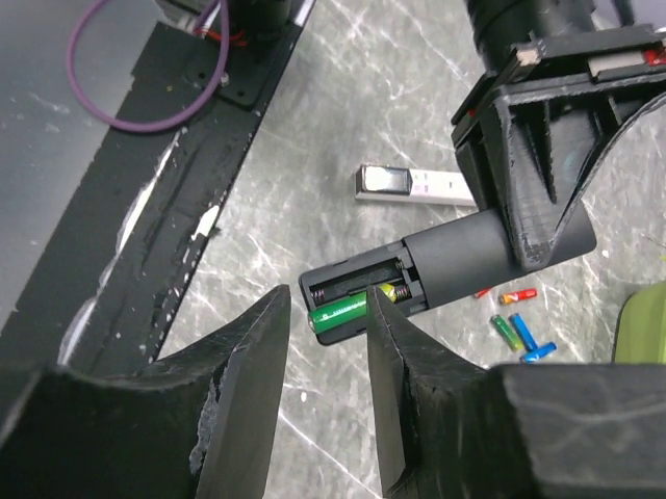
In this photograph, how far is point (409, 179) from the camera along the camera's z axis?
1.359 ft

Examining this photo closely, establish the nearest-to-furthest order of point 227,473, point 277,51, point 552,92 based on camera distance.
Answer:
point 227,473
point 552,92
point 277,51

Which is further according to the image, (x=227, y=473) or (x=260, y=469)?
(x=260, y=469)

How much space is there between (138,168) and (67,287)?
0.389 feet

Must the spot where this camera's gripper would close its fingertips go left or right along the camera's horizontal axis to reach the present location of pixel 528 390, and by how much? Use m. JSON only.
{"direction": "right", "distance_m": 0.020}

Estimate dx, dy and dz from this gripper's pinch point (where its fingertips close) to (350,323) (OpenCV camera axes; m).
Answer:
(0.010, 0.018, 0.045)

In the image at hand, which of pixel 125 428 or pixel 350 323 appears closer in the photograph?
pixel 125 428

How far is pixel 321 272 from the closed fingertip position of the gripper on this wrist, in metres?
0.05

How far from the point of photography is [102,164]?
0.36 metres

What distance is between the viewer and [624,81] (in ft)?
0.64

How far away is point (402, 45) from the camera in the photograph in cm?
47.0

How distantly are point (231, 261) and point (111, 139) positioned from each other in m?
0.15

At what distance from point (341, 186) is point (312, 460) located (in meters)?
0.26

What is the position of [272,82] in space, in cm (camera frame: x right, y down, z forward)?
(-7.1, -17.0, 42.1)

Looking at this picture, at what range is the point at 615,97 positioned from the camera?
0.661 feet

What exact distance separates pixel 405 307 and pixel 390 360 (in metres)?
0.11

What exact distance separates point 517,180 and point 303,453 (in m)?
0.30

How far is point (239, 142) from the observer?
0.40 meters

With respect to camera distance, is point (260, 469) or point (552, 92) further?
point (552, 92)

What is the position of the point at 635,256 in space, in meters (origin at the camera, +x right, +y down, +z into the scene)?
(0.368, 0.011, 0.506)

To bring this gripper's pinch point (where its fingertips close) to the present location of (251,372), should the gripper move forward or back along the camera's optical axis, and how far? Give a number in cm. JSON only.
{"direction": "back", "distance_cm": 5.7}

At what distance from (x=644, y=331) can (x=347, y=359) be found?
320 mm

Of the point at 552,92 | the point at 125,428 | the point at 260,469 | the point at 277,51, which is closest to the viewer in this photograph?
the point at 125,428

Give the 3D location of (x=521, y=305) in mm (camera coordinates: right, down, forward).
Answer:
(202, 64, 453)

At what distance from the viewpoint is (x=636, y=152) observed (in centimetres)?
53.5

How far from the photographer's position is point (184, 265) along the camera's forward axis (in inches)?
14.59

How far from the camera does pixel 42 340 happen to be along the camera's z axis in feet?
1.08
